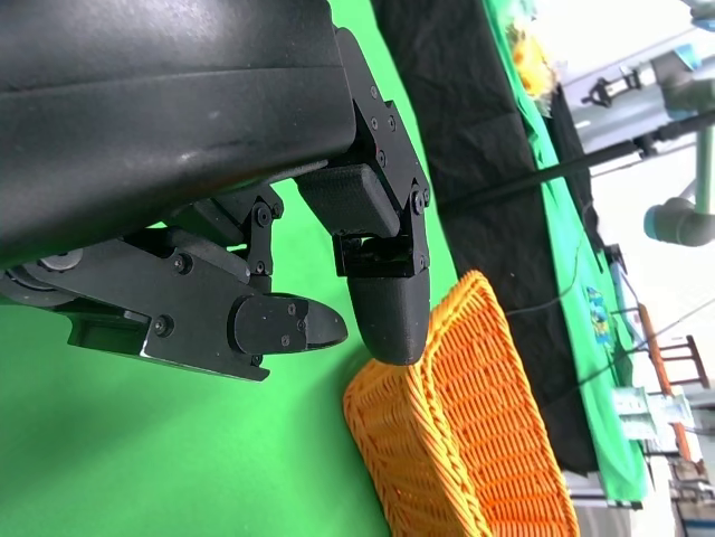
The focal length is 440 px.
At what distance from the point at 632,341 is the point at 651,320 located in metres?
0.073

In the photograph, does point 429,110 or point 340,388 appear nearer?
point 340,388

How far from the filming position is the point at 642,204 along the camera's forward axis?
1668 millimetres

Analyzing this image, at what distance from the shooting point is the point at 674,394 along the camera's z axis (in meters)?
0.806

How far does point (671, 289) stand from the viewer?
1712mm

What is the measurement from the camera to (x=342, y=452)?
11.75 inches

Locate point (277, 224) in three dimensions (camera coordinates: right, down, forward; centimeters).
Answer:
(-6.0, -3.1, 30.3)

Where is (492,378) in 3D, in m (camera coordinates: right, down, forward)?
(0.116, 0.100, 0.401)

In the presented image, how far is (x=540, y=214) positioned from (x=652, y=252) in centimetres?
124.0

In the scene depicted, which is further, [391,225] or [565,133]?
[565,133]

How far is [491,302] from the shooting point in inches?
15.22

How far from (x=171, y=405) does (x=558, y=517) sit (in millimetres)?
380

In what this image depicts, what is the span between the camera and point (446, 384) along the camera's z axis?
40.9 centimetres

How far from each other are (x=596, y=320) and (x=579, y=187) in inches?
13.06

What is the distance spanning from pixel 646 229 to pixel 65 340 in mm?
1529

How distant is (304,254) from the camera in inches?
12.62

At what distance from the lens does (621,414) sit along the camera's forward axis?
0.838 m

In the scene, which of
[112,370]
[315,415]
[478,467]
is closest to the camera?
[112,370]

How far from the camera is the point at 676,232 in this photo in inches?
49.45

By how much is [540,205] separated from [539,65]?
0.873ft

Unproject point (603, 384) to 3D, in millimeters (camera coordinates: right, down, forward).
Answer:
(446, 215, 812)

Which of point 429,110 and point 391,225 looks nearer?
point 391,225

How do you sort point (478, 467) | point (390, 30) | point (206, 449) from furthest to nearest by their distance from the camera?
point (390, 30)
point (478, 467)
point (206, 449)
